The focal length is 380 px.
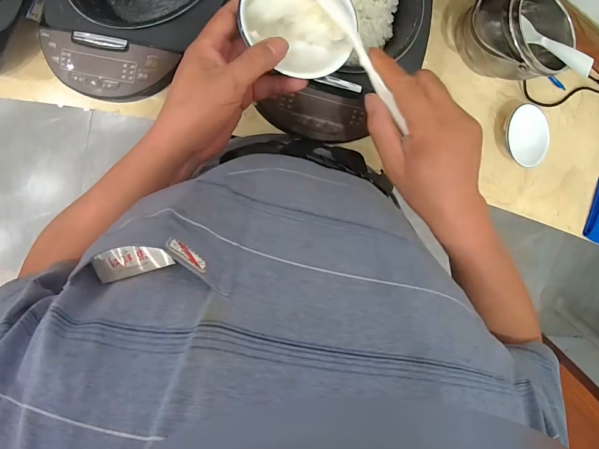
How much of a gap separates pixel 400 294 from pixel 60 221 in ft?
1.010

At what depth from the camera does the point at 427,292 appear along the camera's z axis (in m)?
0.245

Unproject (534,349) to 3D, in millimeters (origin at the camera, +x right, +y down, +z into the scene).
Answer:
(263, 135, 337)

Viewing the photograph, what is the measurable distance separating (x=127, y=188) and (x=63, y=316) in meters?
0.147

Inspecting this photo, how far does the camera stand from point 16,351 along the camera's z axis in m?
0.165

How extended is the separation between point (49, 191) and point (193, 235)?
55.98 inches

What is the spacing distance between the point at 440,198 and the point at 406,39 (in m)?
0.228

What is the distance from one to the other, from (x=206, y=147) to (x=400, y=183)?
0.567 ft

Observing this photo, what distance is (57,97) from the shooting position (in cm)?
49.2

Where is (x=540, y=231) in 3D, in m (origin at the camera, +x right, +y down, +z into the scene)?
(1.099, 0.031, 1.450)

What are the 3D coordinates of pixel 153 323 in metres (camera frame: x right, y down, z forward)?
(-0.078, 0.054, 0.186)

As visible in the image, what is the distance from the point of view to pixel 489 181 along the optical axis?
2.133 feet

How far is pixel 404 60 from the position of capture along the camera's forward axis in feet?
1.363

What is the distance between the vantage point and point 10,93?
46.9 centimetres

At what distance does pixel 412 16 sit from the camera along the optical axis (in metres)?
0.409

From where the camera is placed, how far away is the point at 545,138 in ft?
1.944

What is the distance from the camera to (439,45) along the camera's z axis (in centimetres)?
56.9

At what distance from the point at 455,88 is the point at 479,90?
0.157ft
